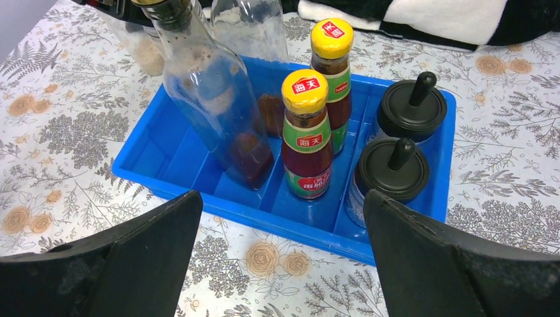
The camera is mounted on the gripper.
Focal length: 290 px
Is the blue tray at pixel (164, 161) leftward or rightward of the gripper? Left
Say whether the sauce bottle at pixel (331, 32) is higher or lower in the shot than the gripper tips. Higher
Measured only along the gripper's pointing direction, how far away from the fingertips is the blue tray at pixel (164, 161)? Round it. 0.17 metres
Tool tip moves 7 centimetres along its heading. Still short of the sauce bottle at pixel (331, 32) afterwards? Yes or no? Yes
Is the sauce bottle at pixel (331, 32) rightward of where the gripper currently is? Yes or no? Yes
